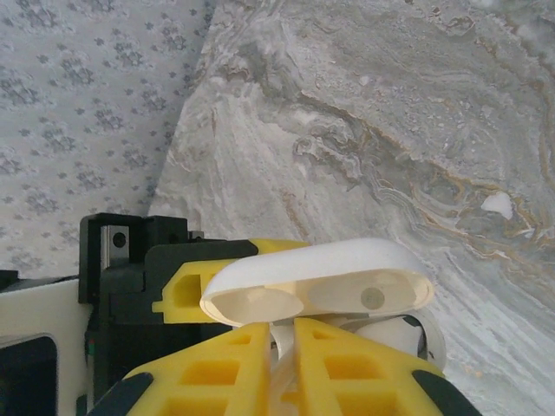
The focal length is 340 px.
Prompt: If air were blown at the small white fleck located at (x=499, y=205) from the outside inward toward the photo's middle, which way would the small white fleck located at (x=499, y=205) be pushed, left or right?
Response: left

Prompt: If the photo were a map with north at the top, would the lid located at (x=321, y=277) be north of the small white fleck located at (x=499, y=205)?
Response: no

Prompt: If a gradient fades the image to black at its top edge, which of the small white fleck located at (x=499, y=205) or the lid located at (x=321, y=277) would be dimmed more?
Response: the small white fleck

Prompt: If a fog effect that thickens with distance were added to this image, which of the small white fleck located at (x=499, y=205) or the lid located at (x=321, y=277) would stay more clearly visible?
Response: the lid

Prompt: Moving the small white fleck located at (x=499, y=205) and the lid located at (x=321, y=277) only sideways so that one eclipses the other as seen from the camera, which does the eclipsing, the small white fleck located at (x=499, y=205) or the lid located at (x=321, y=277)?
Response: the lid

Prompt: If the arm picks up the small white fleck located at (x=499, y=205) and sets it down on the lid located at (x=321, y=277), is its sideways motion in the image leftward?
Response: yes

